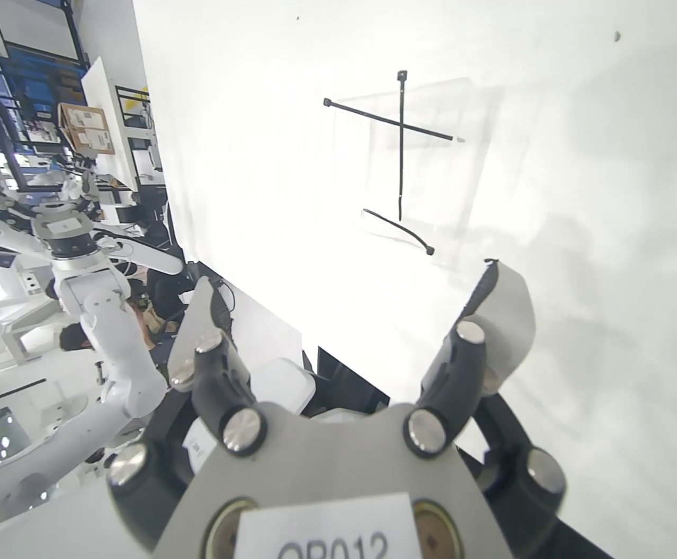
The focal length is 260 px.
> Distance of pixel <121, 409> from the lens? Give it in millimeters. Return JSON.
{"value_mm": 602}
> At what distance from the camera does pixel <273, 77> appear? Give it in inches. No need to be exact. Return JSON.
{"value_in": 10}
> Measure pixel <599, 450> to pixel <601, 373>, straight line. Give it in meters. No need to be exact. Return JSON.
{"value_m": 0.05}
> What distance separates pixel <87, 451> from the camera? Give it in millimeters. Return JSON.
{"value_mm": 529}
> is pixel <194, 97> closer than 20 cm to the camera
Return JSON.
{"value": false}
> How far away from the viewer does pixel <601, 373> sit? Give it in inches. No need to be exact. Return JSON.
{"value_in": 6}
